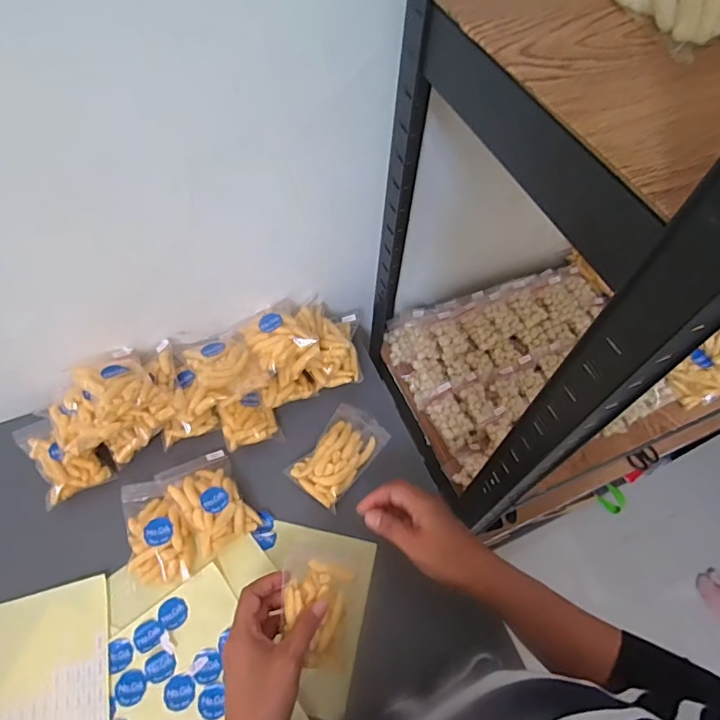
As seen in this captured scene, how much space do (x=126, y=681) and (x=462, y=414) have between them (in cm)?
45.0

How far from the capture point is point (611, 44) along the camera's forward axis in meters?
0.294

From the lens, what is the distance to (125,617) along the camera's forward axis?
48.8 centimetres

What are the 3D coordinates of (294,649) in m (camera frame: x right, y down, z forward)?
(-0.054, 0.237, 0.400)

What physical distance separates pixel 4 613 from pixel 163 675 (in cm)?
17.5

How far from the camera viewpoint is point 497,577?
0.421 m

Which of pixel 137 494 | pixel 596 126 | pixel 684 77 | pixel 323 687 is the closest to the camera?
pixel 596 126

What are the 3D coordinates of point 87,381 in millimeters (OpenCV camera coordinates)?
(-286, 23, 514)

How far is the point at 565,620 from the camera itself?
41.0cm

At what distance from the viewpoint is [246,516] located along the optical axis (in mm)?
530

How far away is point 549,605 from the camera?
414 mm

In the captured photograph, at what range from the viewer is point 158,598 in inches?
19.38

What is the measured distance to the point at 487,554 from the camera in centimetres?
43.2

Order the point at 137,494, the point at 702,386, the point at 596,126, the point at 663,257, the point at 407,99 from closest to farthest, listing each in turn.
1. the point at 663,257
2. the point at 596,126
3. the point at 407,99
4. the point at 137,494
5. the point at 702,386

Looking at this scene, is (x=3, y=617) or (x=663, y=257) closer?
(x=663, y=257)

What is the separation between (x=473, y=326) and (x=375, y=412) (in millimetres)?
184

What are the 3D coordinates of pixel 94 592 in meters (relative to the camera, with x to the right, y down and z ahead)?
(-0.268, 0.234, 0.493)

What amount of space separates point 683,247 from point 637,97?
0.102m

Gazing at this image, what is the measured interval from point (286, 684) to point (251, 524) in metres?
0.178

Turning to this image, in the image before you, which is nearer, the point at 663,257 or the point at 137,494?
the point at 663,257

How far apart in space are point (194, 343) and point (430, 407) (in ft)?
1.016

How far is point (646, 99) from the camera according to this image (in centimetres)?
26.0

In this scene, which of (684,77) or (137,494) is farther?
(137,494)
